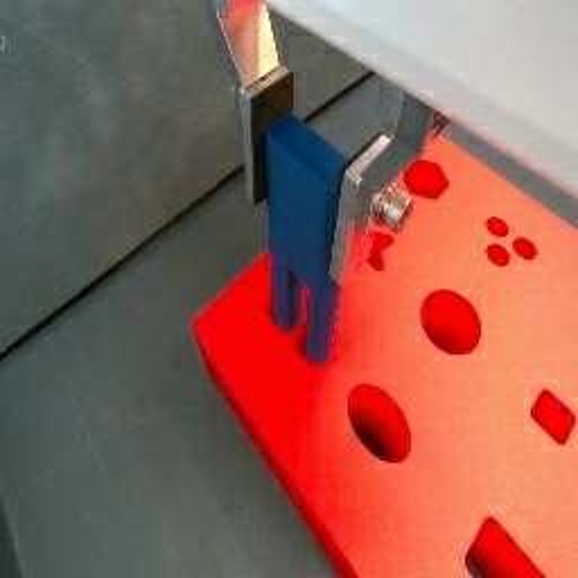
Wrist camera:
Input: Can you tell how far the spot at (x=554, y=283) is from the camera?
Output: 22.1 cm
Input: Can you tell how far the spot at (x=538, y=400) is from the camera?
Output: 19.8 cm
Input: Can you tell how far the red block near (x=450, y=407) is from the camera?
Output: 18.9 cm
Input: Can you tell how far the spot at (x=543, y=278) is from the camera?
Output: 22.4 cm
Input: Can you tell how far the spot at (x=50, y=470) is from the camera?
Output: 22.8 cm
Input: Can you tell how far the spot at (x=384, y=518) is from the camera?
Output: 16.7 cm
